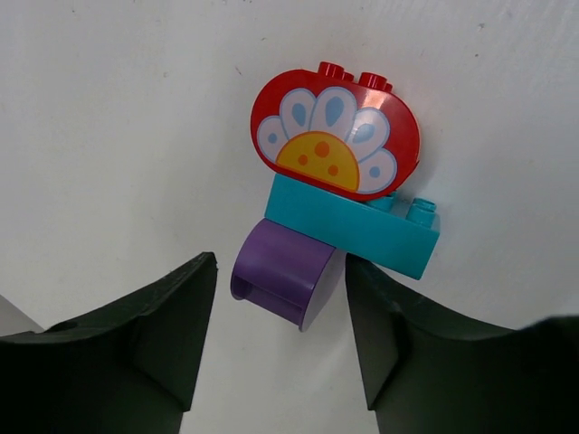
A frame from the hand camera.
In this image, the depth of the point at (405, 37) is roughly 5 inches.
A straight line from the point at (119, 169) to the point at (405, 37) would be 7 inches long.
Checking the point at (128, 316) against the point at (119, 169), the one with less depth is the point at (128, 316).
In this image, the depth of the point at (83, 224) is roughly 11 inches.
